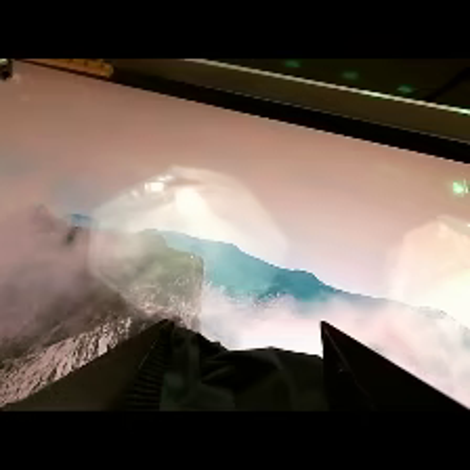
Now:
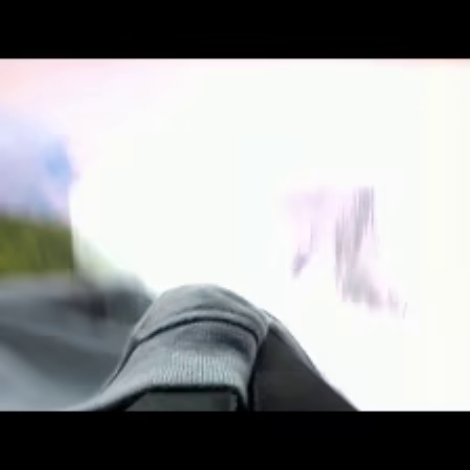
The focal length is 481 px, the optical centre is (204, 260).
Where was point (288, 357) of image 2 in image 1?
on the gripper
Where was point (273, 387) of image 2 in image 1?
on the gripper
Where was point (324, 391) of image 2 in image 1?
on the gripper
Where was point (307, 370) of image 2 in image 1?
on the gripper
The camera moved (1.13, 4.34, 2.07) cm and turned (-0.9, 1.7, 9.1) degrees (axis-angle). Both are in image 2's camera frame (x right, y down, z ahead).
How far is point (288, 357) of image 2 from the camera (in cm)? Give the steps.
Match in image 1: it moves with the camera, so can't triangulate
Depth ≈ 13.1 cm
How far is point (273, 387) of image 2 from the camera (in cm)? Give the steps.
Match in image 1: it moves with the camera, so can't triangulate
Depth ≈ 11.4 cm
